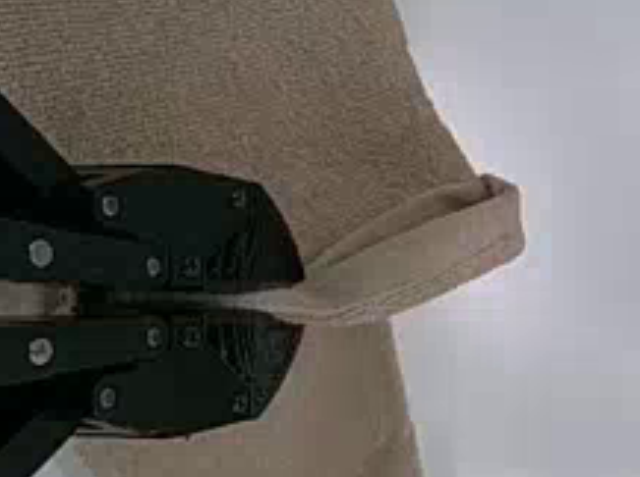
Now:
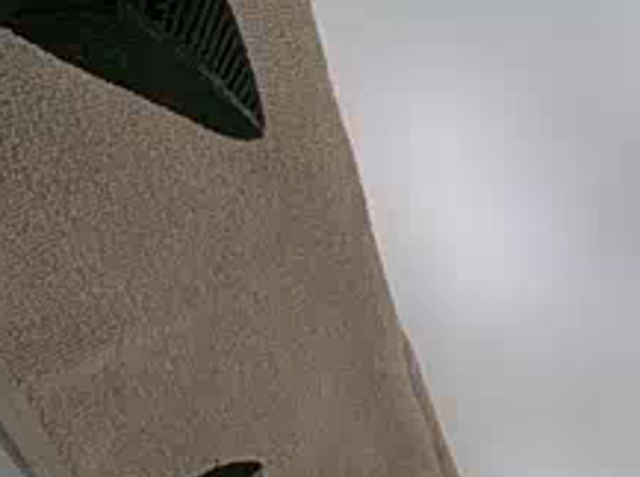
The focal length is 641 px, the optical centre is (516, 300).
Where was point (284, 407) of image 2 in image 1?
out of view
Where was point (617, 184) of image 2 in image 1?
[614, 287]
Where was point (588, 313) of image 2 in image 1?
[569, 396]
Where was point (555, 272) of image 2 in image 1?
[547, 361]
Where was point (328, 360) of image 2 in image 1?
[346, 444]
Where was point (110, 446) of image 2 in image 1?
out of view
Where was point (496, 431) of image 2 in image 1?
out of view
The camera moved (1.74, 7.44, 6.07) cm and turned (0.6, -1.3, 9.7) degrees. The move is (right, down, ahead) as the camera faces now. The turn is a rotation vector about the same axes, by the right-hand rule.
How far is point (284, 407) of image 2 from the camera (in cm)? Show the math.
Match in image 1: out of view, so can't triangulate
Depth by eye ≈ 30.6 cm
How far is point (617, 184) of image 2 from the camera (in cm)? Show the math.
Match in image 1: (614, 287)
Lens distortion: small
Corrected for the turn = (614, 287) rotated by (-0.6, 1.3, -9.7) degrees = (626, 276)
Parallax in y = 276 − 184 = 92 px
Pixels from centre = 276 − 300 = -24 px
Depth = (focal length × move down − pixels from centre × move ahead) / parallax = (641 × 7.44 − (-24) × 6.07) / 92 = (4769.04 − (-145.68)) / 92 = 4914.72 / 92 = 53.4 cm
